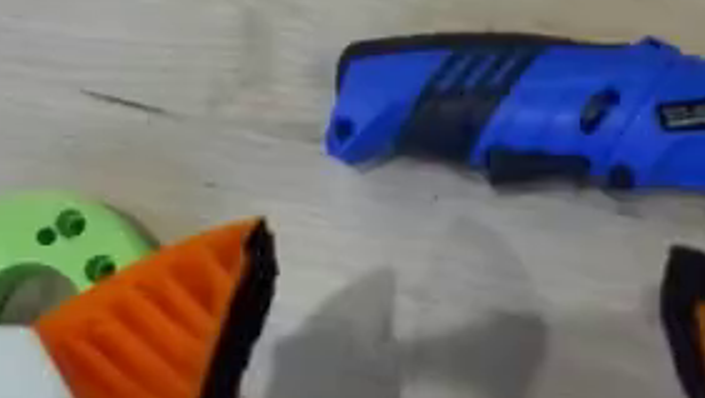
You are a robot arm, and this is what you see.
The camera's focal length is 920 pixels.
Operator: How far is the point at (666, 93) from me, looking through this camera? A rough figure will do.
Robot: 11 inches.
Operator: What is the true 3D distance from the point at (68, 6) to the blue screwdriver seen at (626, 113)? A rough figure will do.
Robot: 8 inches.
Operator: Does the gap between the lens and the blue screwdriver seen at (626, 113) exceed 20 inches? Answer yes or no.
Robot: No.
